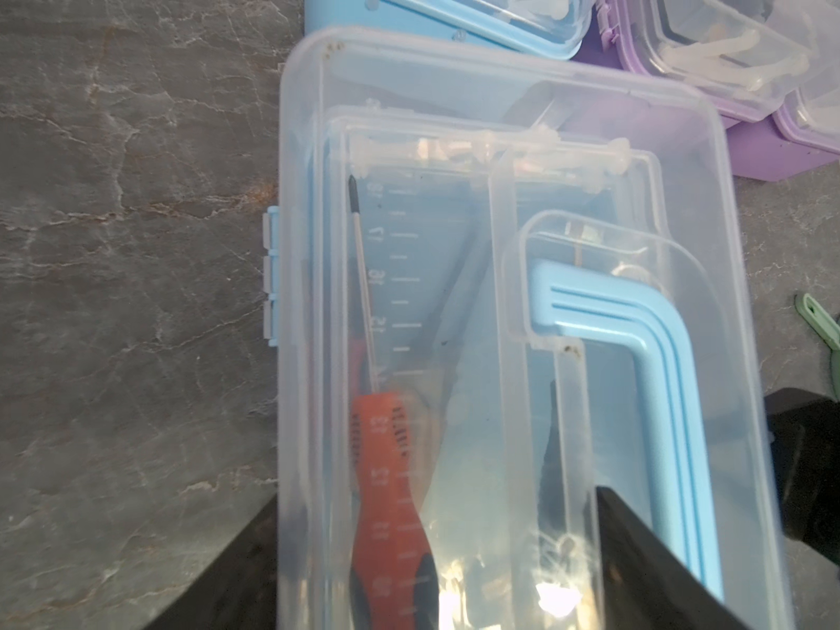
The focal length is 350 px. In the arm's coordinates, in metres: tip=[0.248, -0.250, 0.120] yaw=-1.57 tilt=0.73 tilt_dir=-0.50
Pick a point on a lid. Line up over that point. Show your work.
Lid: at (744, 49)
Spot straight below the gripper: (355, 439)
Offset right in the image ≈ 0.219 m
Offset up in the image ≈ 0.224 m
Image right, in the arm's axes = (cos(yaw), sin(yaw)) = (cos(-1.57), sin(-1.57)) = (0.001, -1.000)
Image up, in the arm's axes = (-sin(yaw), cos(yaw)) = (1.000, 0.001)
Move = offset right * image right + offset up * image up = 0.219 * (0.001, -1.000) + 0.224 * (1.000, 0.001) = (0.224, -0.219) m
Goal = tip + move = (0.248, -0.250) + (0.224, -0.219) = (0.472, -0.469) m
Length of the move = sqrt(0.224^2 + (-0.219)^2) = 0.313 m
Lined up already (within 0.02 m)? 0.313 >= 0.02, so no
